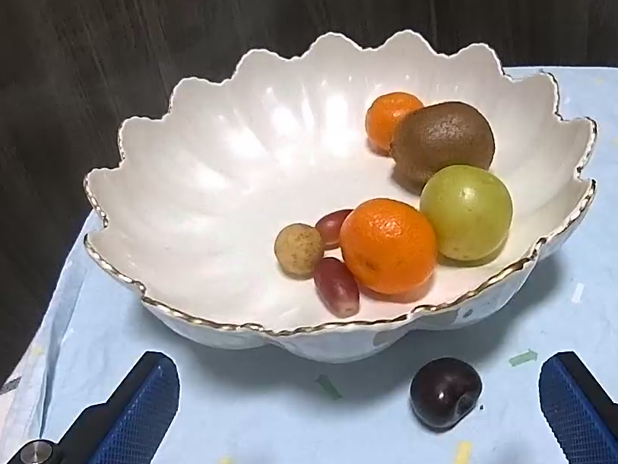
Query: Would the NumPy slice img[:, :img.shape[1] // 2] include the part of the bowl located at 182,181?
A: yes B: no
Result: A
Query: Suppose the bowl located at 182,181 gets flicked horizontally so it crosses the whole picture before leaving. Does it go left or right?
A: right B: left
Result: A
Query: If this photo were placed immediately to the left of another photo, would the plum located at 445,392 be closer to the join than to this photo's outer edge?
A: no B: yes
Result: B
